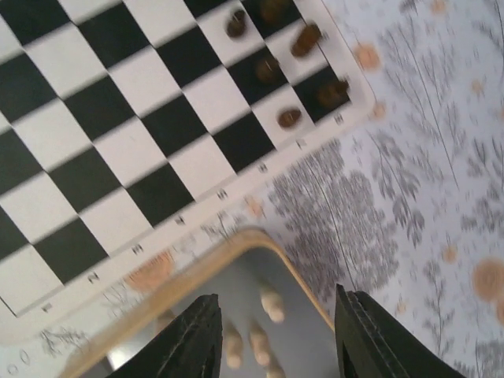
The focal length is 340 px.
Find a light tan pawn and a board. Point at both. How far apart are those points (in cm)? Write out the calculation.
Light tan pawn: pixel (271, 298), depth ≈ 26.5 cm
Board: pixel (113, 134), depth ≈ 24.2 cm
Gap in the image plane ≈ 16.9 cm
Depth gap = 26.5 - 24.2 = 2.3 cm
Distance = sqrt(gap in the image plane^2 + depth gap^2) = sqrt(16.9^2 + 2.3^2) = 17.1 cm
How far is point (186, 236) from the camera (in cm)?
25.7
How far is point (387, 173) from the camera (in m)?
0.286
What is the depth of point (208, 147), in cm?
25.5
